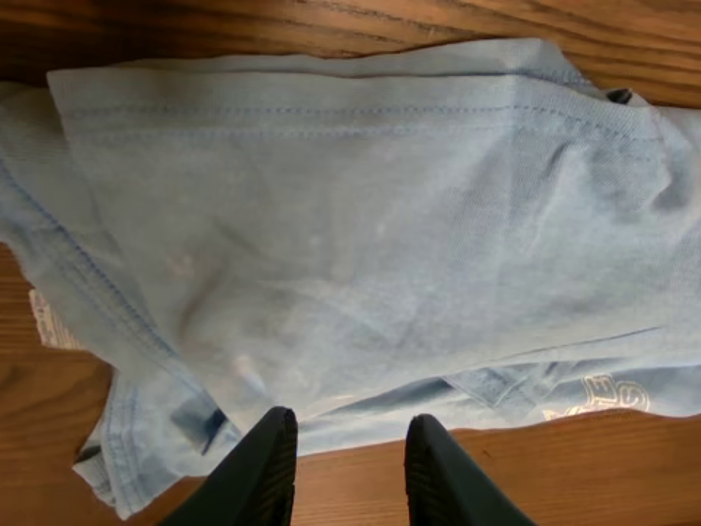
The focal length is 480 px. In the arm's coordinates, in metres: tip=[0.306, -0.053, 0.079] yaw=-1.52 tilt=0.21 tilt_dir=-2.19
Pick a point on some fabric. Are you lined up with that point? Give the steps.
Fabric: pixel (374, 240)
Going straight down, the gripper lands at: (316, 244)
Offset right in the picture ~ 0.019 m
Offset up in the picture ~ 0.000 m
Picture right, in the arm's axes = (cos(yaw), sin(yaw)) = (cos(-1.52), sin(-1.52)) = (0.051, -0.999)
Picture up, in the arm's axes = (-sin(yaw), cos(yaw)) = (0.999, 0.051)
Move = offset right * picture right + offset up * picture up = 0.019 * (0.051, -0.999) + 0.000 * (0.999, 0.051) = (0.001, -0.019) m
New position = tip + move = (0.306, -0.053) + (0.001, -0.019) = (0.307, -0.072) m
Length of the move = sqrt(0.001**2 + (-0.019)**2) = 0.019 m
Lined up (within 0.02 m)? 0.019 < 0.02, so yes
